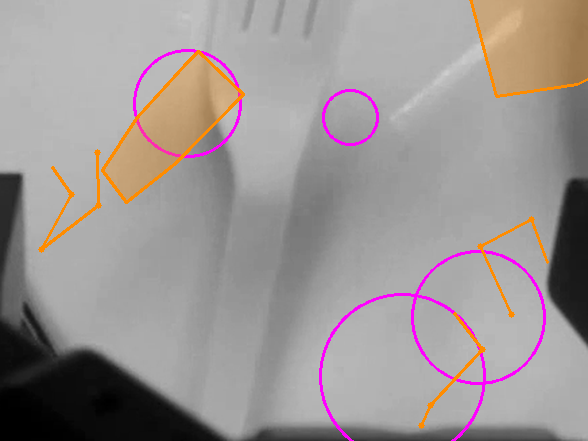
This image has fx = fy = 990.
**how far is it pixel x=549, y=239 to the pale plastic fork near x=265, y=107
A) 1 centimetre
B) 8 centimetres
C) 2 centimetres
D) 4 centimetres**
B

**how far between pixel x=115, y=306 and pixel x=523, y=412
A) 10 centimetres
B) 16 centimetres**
A

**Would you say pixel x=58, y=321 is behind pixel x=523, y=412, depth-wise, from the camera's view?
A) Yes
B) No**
B

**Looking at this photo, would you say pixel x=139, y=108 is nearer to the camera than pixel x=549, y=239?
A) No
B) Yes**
B

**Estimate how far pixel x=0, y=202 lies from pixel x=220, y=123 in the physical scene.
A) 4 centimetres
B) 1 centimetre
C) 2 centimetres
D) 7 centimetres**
D

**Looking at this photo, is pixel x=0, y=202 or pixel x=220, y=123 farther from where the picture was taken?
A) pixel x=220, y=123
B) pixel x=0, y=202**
A

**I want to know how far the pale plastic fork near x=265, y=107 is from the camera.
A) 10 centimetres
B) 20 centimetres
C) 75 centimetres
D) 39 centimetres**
B

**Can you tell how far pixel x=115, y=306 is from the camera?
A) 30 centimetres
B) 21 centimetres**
B

